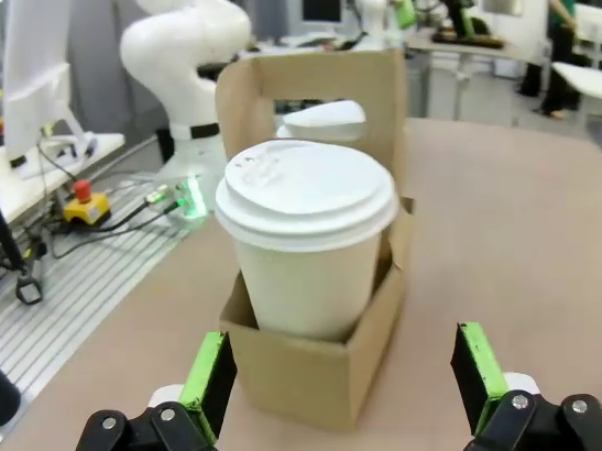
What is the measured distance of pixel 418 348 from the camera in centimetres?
30.5

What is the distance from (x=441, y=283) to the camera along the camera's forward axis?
1.211 feet

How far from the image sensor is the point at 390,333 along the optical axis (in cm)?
32.2

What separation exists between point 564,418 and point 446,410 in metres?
0.201

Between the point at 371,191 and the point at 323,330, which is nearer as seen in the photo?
the point at 371,191

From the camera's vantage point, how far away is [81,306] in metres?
0.601

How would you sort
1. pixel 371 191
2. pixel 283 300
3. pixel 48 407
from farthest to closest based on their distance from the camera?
pixel 48 407 → pixel 283 300 → pixel 371 191

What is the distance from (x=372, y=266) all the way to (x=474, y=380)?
0.108m

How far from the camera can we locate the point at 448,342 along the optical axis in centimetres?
30.6

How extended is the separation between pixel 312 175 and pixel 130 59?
1.852ft

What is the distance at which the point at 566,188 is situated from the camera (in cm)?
50.3

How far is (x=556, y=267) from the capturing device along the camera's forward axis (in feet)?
1.195

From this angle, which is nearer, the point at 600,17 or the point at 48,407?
the point at 48,407

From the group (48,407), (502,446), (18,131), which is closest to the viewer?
(502,446)

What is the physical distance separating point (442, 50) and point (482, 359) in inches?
73.68

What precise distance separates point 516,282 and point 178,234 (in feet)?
1.990

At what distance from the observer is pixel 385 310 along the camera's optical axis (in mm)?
265

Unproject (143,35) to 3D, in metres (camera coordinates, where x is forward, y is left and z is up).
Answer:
(0.575, 0.262, 0.312)

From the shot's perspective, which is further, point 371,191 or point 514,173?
point 514,173

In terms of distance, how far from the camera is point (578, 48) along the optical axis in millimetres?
3567

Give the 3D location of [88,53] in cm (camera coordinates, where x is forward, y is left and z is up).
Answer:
(274.6, 174.8, 140.7)

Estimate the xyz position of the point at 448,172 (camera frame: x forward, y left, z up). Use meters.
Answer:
(0.573, -0.222, 0.082)

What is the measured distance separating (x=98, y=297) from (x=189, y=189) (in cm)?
26.7
